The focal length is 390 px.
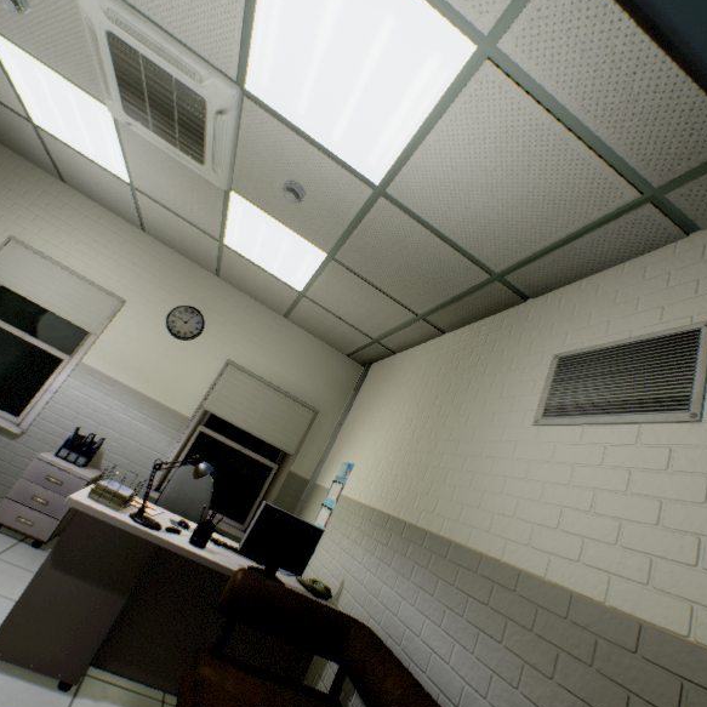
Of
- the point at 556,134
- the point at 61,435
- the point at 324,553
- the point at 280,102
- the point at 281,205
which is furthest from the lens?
the point at 61,435

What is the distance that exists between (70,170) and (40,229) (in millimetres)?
798

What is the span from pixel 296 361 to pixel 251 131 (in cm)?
308

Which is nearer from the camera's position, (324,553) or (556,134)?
(556,134)

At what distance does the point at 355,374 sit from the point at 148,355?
8.65 feet

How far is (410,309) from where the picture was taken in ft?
11.9

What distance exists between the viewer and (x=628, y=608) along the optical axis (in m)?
1.30

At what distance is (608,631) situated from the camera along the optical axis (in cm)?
131

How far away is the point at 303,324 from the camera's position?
508 centimetres

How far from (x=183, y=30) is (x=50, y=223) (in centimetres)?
347

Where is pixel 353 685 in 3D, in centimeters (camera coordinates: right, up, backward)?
(0, -189, -221)

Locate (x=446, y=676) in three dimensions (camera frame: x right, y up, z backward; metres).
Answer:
(0.41, -1.43, -1.73)

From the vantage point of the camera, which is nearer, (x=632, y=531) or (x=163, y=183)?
(x=632, y=531)

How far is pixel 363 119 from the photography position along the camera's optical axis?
2092 millimetres

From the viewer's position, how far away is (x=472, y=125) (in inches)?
73.8

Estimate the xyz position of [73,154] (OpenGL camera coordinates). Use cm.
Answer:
(-281, 199, -381)

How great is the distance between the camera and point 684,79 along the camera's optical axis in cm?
141

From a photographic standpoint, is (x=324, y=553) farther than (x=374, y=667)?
Yes

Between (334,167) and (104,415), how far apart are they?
3686 mm

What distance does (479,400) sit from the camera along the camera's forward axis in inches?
104

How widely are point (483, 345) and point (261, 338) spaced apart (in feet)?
9.88

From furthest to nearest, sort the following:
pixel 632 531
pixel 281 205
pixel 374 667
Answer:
pixel 281 205 > pixel 374 667 > pixel 632 531

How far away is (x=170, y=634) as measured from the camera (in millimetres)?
2301
